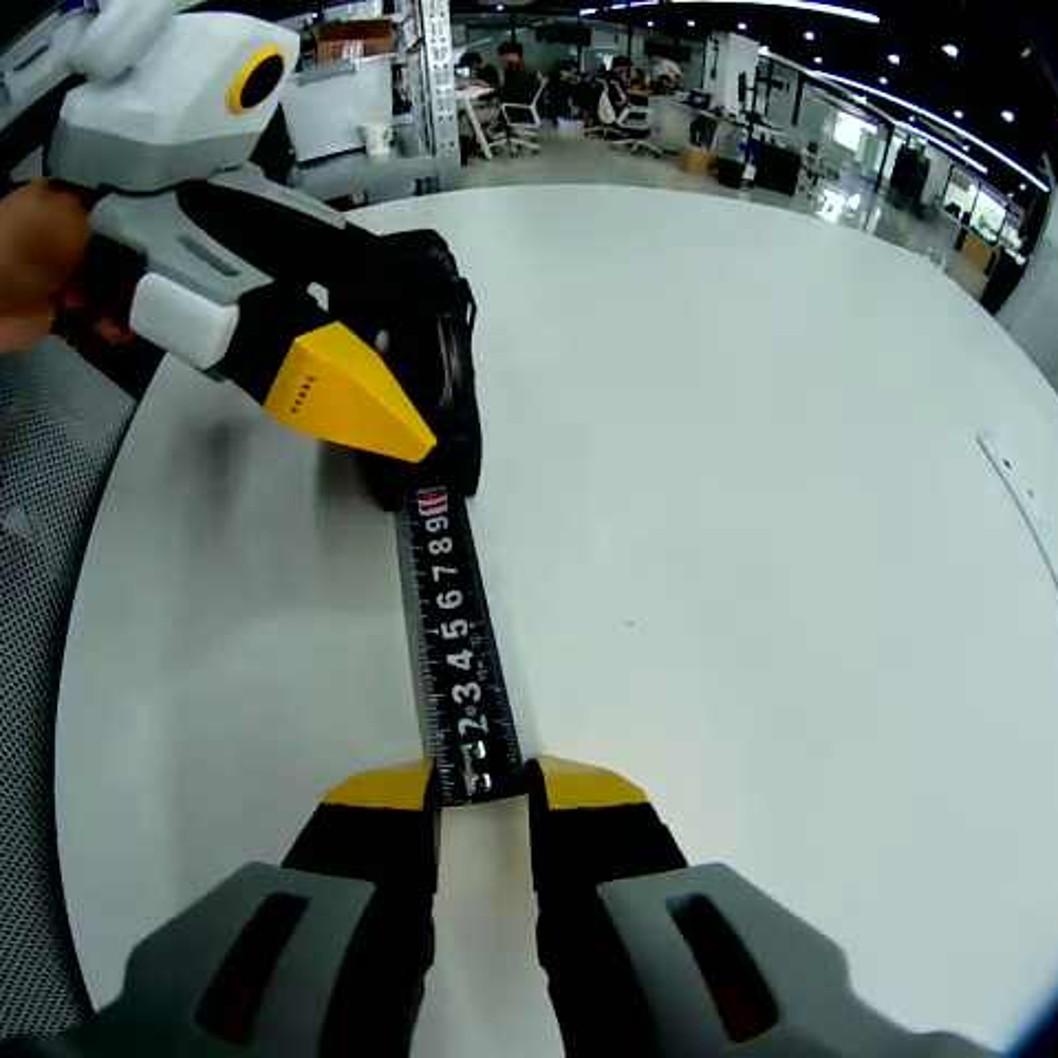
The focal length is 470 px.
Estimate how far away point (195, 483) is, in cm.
19.8
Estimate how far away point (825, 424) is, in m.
0.193
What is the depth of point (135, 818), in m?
0.116
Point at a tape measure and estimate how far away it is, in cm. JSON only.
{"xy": [466, 715], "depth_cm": 12.0}
